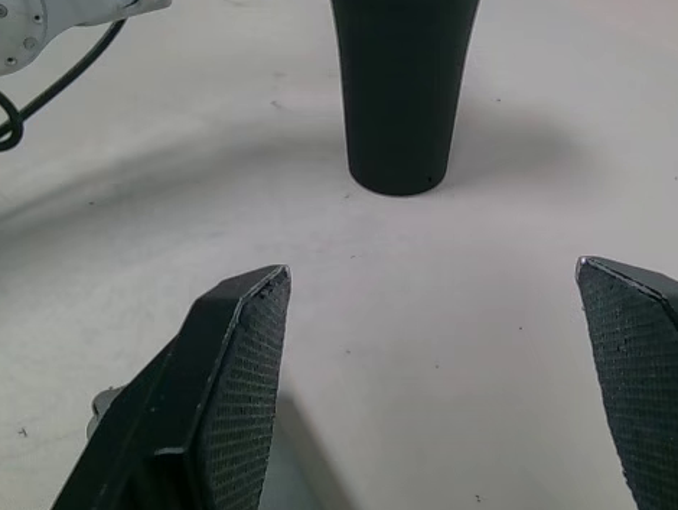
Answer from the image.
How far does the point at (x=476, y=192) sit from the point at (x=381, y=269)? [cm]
8.0 cm
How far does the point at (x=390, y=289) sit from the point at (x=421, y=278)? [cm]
1.7 cm
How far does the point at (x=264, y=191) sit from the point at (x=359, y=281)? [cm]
9.1 cm
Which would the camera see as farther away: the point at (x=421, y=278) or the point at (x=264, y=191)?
The point at (x=264, y=191)
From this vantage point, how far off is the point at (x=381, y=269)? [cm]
27.2 cm
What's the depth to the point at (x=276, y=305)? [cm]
9.7 cm
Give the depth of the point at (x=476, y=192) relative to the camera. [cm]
31.2 cm
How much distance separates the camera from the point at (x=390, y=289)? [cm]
26.1 cm
